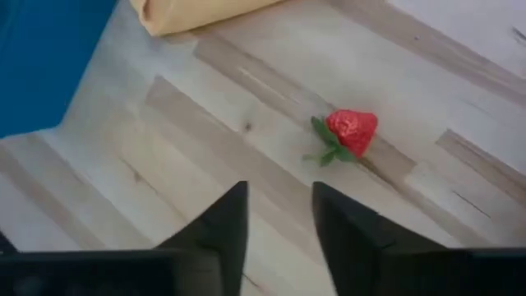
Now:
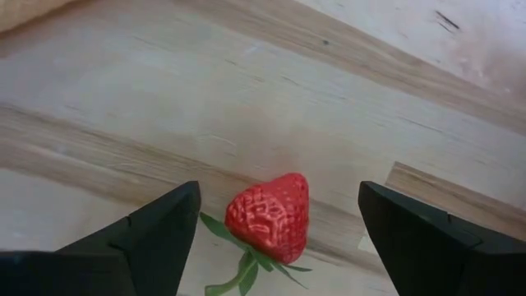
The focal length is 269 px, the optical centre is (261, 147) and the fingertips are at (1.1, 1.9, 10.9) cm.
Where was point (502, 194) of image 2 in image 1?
out of view
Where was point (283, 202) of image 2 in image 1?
[358, 119]
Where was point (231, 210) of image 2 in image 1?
[329, 116]
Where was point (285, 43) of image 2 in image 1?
[389, 36]
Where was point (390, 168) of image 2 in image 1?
[442, 132]
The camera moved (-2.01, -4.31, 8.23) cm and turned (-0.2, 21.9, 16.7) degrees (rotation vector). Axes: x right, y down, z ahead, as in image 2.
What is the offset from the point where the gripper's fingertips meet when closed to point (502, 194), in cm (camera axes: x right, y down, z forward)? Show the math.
Match in image 1: out of view, so can't triangulate
Depth: about 12.8 cm
Right of the camera = (x - centre x) * depth / focal length = (502 - 261) * 12.8 / 269 = 11.5 cm
Down from the camera = (y - centre y) * depth / focal length = (194 - 147) * 12.8 / 269 = 2.2 cm
Offset = (right, down, depth) - fingertips = (11.5, 2.2, 12.8) - (1.1, 1.9, 10.9) = (10.4, 0.3, 1.9) cm
If I closed now, would that point be between the fingertips? no
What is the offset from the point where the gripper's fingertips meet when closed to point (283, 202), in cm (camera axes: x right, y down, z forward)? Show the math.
Match in image 1: (358, 119)
Lens distortion: small
Corrected for the turn = (358, 119) rotated by (0.2, -21.9, -16.7) degrees = (241, 109)
Shift in y = 109 - 202 = -93 px
Pixels from centre = 109 - 147 = -38 px
Depth = (focal length * move down - pixels from centre * move ahead) / shift = (269 * (-4.31) - (-38) * 8.23) / (-93) = (-1159.39 - (-312.74)) / (-93) = -846.65 / (-93) = 9.1 cm
Right of the camera = (x - centre x) * depth / focal length = (283 - 261) * 9.1 / 269 = 0.7 cm
Down from the camera = (y - centre y) * depth / focal length = (202 - 147) * 9.1 / 269 = 1.9 cm
Offset = (right, down, depth) - fingertips = (0.7, 1.9, 9.1) - (1.1, 1.9, 10.9) = (-0.4, 0.0, -1.8) cm
If I closed now, would that point be between the fingertips? yes
